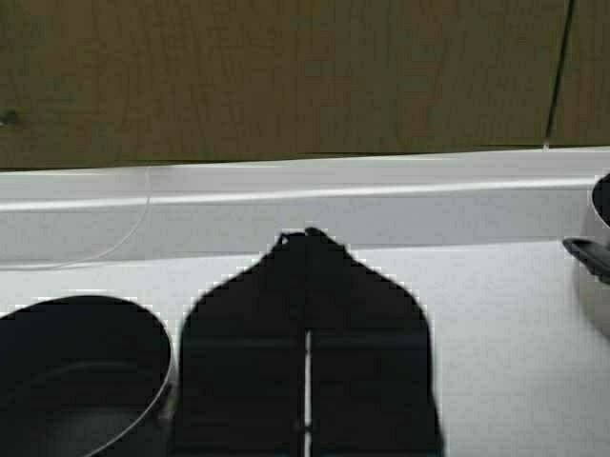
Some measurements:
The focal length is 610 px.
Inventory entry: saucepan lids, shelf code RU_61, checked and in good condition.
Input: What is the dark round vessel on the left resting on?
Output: A pale, speckled surface
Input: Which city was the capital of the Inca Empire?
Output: Cusco was the capital of the Inca Empire.
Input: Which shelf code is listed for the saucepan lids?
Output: RU_61
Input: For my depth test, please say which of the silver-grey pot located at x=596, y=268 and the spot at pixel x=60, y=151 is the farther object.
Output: The silver-grey pot located at x=596, y=268
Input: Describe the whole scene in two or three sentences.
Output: A black gripper reaches over a pale, speckled surface, with a dark round pan or pot on the left and part of a lighter pot with a black handle on the right. Behind them is a pale raised ledge with brown, wood-look panels above it. A thin, light-coloured cord or wire curves across the left side.
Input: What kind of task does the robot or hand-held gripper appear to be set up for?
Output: Handling cookware
